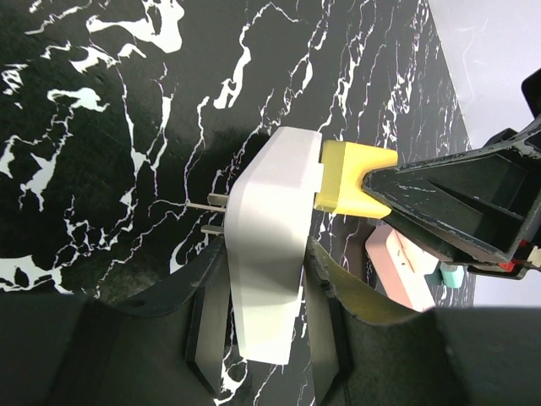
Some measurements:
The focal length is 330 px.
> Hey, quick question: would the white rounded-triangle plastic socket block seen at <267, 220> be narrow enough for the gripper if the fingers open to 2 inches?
Yes
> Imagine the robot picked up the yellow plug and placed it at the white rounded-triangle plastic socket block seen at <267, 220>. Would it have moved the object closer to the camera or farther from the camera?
closer
